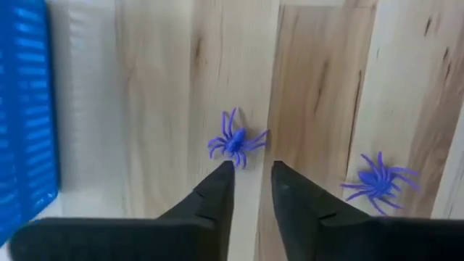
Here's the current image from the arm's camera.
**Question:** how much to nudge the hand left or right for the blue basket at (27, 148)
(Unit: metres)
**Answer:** 0.123 metres to the left

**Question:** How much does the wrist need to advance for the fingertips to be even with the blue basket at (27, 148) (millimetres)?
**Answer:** 20 millimetres

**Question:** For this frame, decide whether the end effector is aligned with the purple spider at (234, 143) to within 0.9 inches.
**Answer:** Yep

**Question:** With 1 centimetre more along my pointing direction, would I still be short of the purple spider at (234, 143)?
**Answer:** Yep

